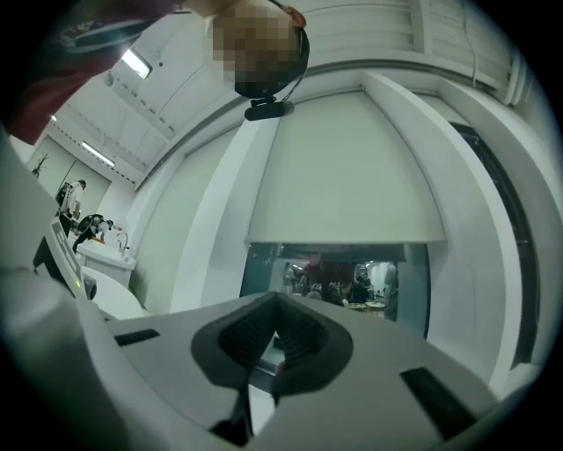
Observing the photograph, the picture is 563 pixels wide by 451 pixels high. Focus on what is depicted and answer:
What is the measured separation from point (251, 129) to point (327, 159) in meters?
0.518

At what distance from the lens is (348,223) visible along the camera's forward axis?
1.386 feet

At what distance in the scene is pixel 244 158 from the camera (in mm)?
586

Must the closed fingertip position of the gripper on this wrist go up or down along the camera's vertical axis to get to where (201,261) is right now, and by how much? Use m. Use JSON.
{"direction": "down", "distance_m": 0.073}

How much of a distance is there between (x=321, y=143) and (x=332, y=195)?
36.8 centimetres

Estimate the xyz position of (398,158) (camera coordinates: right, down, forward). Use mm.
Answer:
(515, -290, 432)

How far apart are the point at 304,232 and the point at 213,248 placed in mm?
326

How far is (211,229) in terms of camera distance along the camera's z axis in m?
0.457

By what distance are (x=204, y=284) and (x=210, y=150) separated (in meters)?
1.562

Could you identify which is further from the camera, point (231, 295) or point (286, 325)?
point (231, 295)

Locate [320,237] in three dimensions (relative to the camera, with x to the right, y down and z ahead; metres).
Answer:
(0.138, 0.042, 0.442)

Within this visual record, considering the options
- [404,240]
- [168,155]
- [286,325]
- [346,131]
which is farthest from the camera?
[168,155]

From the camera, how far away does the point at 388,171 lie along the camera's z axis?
1.417 ft

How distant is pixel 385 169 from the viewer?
0.439 m

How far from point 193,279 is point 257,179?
53.7 cm

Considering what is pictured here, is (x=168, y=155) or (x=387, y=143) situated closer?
(x=387, y=143)

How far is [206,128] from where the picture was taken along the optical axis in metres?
1.396

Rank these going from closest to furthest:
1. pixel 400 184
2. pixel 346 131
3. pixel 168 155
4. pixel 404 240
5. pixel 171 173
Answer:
pixel 404 240 < pixel 400 184 < pixel 346 131 < pixel 171 173 < pixel 168 155

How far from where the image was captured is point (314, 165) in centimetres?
59.5

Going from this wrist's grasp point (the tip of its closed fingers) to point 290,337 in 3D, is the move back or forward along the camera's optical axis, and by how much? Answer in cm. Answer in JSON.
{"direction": "back", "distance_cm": 2.4}

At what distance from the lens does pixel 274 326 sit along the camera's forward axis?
98 mm

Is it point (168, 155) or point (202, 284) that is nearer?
point (202, 284)

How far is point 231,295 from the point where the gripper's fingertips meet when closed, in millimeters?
483

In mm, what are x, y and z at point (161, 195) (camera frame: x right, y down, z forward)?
(-1643, -405, 1459)

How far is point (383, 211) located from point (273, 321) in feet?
1.562

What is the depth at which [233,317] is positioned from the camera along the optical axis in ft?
0.224

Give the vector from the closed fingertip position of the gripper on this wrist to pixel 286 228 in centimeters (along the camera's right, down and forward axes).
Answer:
(3.1, -4.0, 40.5)
